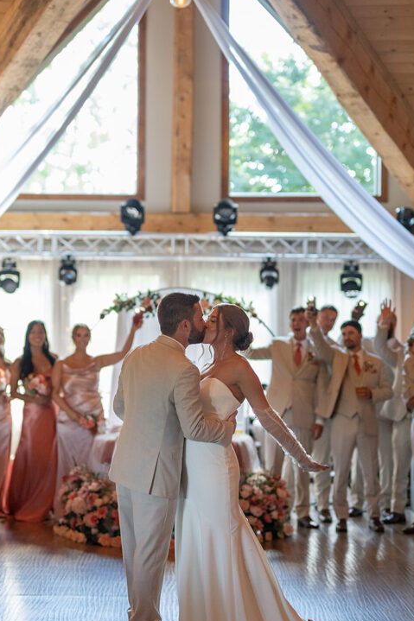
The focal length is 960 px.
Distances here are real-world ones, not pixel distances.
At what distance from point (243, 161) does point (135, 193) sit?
1.58m

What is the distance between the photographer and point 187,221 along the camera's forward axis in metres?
13.0

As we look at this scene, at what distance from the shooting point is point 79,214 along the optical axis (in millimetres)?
12992

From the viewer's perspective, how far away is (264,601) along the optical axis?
4.21 metres

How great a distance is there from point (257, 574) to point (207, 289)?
9.37 m

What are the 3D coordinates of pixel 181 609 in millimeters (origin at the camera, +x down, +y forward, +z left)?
(1333, 4222, 115)

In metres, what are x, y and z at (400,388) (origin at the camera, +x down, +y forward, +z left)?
(0.69, 8.43, -1.70)

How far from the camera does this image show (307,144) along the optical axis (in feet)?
25.3

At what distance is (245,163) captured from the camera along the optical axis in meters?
13.5

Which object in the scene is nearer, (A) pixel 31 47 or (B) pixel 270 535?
(B) pixel 270 535

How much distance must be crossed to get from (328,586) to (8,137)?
964cm

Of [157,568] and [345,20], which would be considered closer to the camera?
[157,568]

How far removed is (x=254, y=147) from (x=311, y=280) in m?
2.03

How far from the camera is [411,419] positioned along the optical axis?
8.37m

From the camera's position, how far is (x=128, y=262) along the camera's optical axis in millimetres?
13394

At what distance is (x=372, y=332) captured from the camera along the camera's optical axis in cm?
1336

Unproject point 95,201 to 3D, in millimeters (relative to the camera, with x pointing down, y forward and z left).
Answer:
(-1519, 13345, 1556)

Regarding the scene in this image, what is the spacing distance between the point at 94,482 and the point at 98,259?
6.47m

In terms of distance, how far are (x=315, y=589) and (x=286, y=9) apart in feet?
16.0

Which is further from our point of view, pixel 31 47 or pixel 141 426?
pixel 31 47

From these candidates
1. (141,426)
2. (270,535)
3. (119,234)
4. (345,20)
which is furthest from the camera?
(119,234)

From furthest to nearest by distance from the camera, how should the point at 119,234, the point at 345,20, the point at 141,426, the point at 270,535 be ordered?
the point at 119,234, the point at 345,20, the point at 270,535, the point at 141,426

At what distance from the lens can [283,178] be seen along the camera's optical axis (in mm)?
13571
